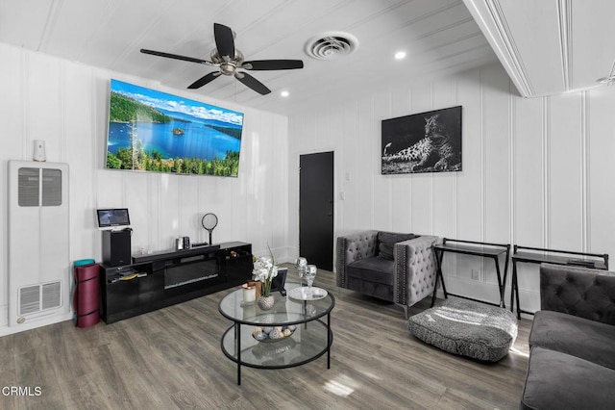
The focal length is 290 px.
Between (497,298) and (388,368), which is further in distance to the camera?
(497,298)

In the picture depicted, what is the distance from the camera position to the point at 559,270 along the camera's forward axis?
7.29ft

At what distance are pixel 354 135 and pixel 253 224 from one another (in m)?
2.29

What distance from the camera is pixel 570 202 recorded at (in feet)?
9.70

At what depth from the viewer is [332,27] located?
2594 mm

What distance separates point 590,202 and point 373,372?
8.83ft

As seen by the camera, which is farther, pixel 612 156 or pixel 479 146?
pixel 479 146

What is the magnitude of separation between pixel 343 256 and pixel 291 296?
1.32 m

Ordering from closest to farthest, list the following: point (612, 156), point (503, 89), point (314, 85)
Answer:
point (612, 156) < point (503, 89) < point (314, 85)

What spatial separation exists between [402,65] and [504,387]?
316 centimetres

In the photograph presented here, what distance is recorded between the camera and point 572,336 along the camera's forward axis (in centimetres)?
179

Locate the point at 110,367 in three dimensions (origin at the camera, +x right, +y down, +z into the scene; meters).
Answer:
(-1.53, 1.26, 2.28)

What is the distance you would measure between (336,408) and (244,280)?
280 cm

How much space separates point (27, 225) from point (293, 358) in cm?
287

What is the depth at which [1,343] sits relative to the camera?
2.65 meters

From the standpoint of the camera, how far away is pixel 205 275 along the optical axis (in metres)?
4.02

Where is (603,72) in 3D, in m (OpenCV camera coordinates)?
(2.47, -1.10, 2.43)

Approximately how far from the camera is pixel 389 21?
250cm

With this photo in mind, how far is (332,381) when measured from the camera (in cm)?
210

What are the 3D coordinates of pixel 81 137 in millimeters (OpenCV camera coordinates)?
(-2564, -768, 3314)

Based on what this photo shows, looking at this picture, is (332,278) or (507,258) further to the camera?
(332,278)

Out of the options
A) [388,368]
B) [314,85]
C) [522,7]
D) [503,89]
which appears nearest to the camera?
[522,7]

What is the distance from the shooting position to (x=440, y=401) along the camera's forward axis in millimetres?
1883
